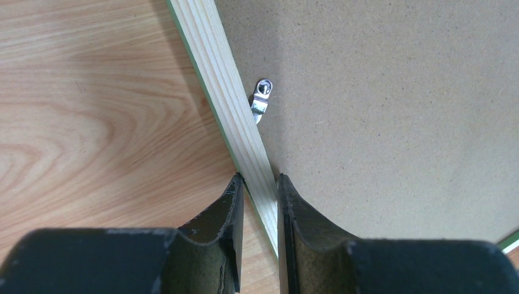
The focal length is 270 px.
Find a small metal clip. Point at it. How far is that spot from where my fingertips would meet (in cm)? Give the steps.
Where the fingertips would meet: pixel (261, 180), depth ≈ 14.9 cm
Small metal clip: pixel (264, 86), depth ≈ 13.1 cm
Forward = object depth − fingertip depth = 13.1 − 14.9 = -1.8 cm
Right of the fingertips ≈ 0.1 cm
Down from the fingertips ≈ -4.9 cm
Total distance = √(forward² + right² + down²) = √((-1.8)² + 0.1² + (-4.9)²) = 5.2 cm
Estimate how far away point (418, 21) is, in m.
0.147
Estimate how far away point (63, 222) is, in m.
0.129
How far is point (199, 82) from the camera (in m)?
0.122
